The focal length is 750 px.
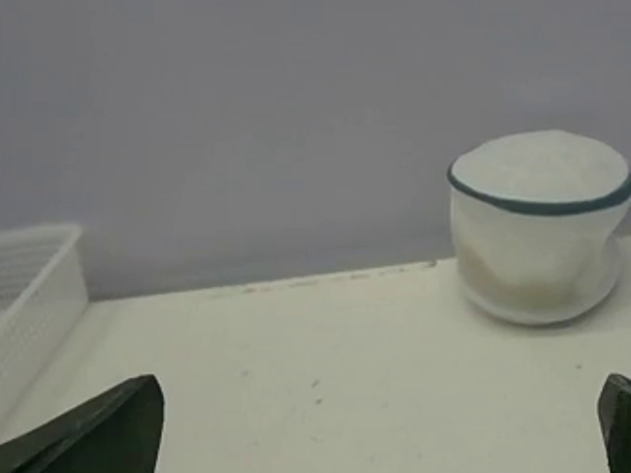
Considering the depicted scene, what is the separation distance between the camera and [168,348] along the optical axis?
88.6 cm

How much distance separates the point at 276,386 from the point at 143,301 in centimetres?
30.5

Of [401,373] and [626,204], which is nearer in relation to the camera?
[626,204]

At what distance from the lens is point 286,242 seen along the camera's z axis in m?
0.936

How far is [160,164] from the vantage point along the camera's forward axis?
3.011 ft

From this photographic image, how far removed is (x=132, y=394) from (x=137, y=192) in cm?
84.6

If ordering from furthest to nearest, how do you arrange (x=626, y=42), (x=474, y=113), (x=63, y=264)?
(x=63, y=264), (x=474, y=113), (x=626, y=42)

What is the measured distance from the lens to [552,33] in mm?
706

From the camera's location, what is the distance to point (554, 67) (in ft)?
2.373

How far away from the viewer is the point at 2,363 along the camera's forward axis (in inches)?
33.47

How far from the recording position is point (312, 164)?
2.820ft

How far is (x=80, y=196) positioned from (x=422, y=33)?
0.495m

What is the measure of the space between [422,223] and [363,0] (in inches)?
10.30

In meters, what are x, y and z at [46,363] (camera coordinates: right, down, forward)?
(-0.329, 0.157, 0.940)

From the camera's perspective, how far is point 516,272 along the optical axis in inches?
25.99

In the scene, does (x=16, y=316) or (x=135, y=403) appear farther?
(x=16, y=316)

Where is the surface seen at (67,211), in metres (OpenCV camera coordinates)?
(-0.321, -0.031, 1.008)

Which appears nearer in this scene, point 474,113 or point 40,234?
point 474,113

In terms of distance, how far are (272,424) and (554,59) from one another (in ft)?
1.464

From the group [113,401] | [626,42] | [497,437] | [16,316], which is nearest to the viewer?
[113,401]

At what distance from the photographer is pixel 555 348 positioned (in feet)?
2.199

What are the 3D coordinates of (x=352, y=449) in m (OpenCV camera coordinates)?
(0.033, 0.189, 0.655)

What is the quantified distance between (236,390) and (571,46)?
1.568 ft
